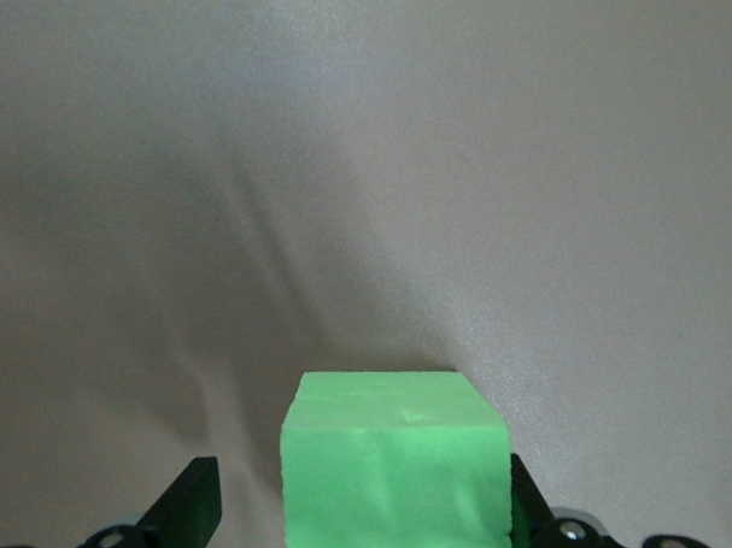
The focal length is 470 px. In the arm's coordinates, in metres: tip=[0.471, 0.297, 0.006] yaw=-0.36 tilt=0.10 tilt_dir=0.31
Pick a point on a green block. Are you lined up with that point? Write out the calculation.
Green block: at (394, 458)
Where the gripper would land: (357, 460)
Offset right in the picture: about 0.009 m
Offset up in the picture: about 0.019 m
Picture right, in the arm's axes = (cos(yaw), sin(yaw)) = (cos(-0.36), sin(-0.36)) = (0.936, -0.352)
Picture up, in the arm's axes = (-sin(yaw), cos(yaw)) = (0.352, 0.936)
Move = offset right * picture right + offset up * picture up = 0.009 * (0.936, -0.352) + 0.019 * (0.352, 0.936) = (0.015, 0.015) m
Target = tip + move = (0.471, 0.297) + (0.015, 0.015) = (0.486, 0.312) m
Distance to move = sqrt(0.015^2 + 0.015^2) = 0.021 m
Lined up (within 0.02 m)? 0.021 >= 0.02, so no
